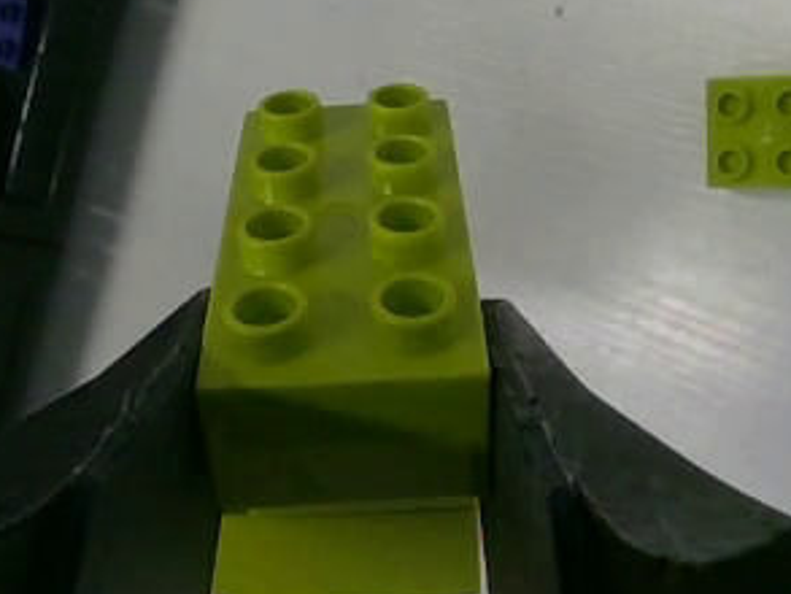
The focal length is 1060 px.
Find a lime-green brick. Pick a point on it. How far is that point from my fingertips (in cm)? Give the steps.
Where the fingertips would meet: at (354, 321), depth ~ 14.9 cm
Lime-green brick: at (765, 120), depth ~ 29.4 cm
Forward = object depth - fingertip depth = 29.4 - 14.9 = 14.5 cm
Right of the fingertips ~ 10.9 cm
Down from the fingertips ~ -3.8 cm
Distance = sqrt(forward**2 + right**2 + down**2) = sqrt(14.5**2 + 10.9**2 + (-3.8)**2) = 18.5 cm
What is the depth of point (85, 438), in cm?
9.3
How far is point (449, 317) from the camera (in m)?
0.12
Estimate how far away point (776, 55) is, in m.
0.31
